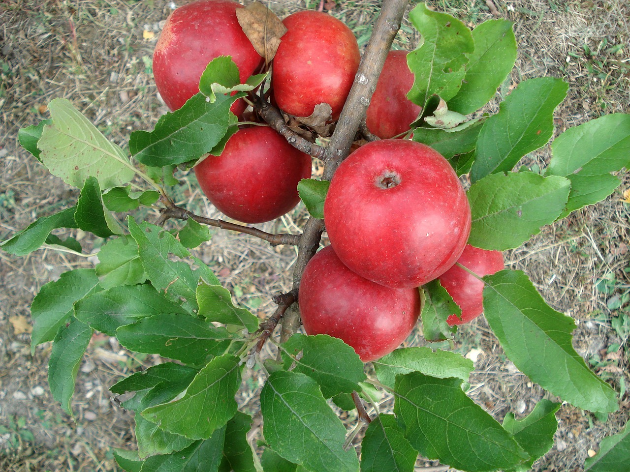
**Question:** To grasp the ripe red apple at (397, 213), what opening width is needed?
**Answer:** ~7.0 cm.

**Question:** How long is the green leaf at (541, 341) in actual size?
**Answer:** ~8.6 cm.

